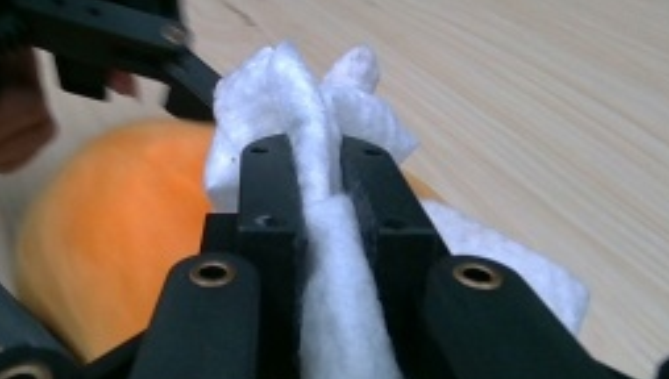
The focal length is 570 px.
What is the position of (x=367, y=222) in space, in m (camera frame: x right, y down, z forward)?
(0.004, 0.005, 0.085)

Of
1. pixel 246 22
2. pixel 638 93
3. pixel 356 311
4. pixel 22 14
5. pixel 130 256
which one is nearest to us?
pixel 356 311

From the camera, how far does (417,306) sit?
0.253 feet

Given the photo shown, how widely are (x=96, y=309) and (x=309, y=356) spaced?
0.054 metres

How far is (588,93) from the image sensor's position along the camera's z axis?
0.326 m

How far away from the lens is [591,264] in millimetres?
247

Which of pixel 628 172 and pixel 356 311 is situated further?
pixel 628 172

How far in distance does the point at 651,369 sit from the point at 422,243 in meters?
0.175

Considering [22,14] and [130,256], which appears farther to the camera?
[22,14]

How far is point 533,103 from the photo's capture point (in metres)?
0.319

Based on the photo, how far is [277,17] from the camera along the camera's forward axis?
38.3cm

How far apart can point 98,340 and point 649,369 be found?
0.190 m

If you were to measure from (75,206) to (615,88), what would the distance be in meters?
0.297

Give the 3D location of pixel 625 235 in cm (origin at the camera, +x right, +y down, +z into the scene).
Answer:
(11.9, 1.8, 25.8)

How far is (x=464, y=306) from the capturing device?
0.220 ft

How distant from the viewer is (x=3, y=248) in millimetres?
244

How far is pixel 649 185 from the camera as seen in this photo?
278mm

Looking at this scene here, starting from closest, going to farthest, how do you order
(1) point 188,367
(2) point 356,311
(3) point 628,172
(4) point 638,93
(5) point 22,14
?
(1) point 188,367 < (2) point 356,311 < (5) point 22,14 < (3) point 628,172 < (4) point 638,93

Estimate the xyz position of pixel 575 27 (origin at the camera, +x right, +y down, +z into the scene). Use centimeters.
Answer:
(14.9, -10.2, 37.3)

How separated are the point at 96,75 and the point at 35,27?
0.096 feet

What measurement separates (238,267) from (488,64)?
0.304 meters

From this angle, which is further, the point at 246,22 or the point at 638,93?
the point at 246,22

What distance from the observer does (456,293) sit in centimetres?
6.9
